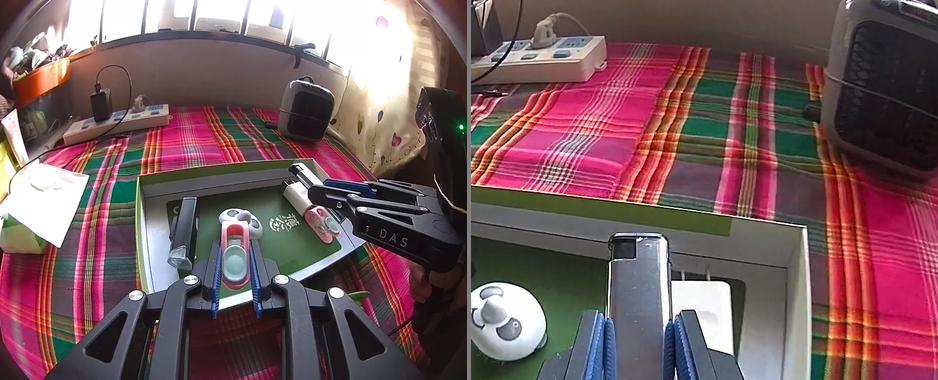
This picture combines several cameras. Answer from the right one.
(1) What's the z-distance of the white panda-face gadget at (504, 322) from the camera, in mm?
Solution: 149 mm
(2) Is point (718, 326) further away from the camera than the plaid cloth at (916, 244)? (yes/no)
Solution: no
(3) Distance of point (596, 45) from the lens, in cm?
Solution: 38.8 cm
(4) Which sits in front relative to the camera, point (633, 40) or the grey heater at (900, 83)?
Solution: the grey heater at (900, 83)
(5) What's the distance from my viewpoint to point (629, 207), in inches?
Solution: 7.6 in
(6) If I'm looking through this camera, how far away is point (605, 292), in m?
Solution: 0.190 m
